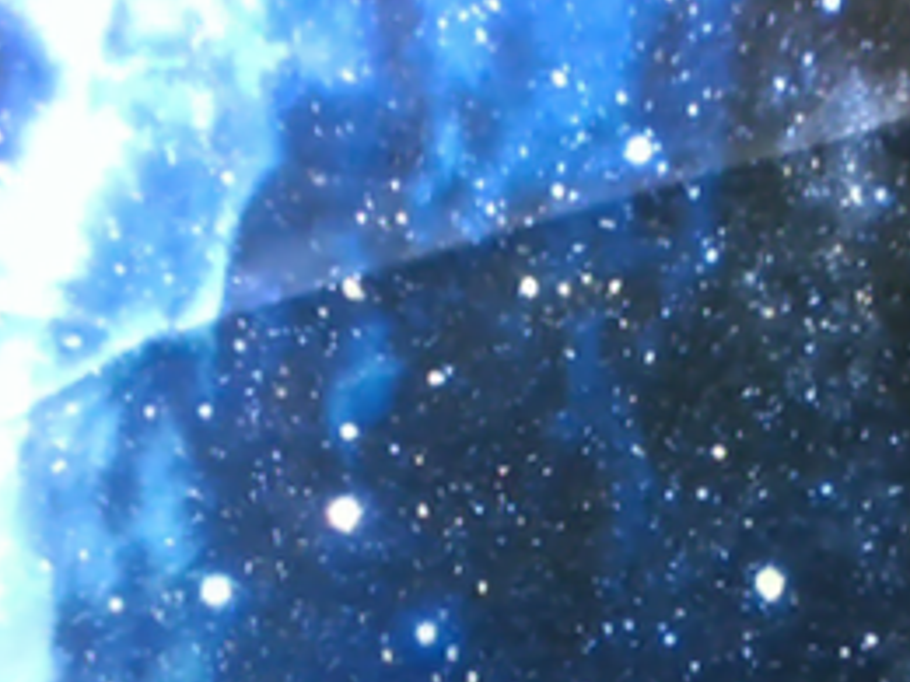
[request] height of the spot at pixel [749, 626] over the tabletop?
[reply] Its height is 0mm.
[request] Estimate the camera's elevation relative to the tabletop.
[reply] It's 415mm up.
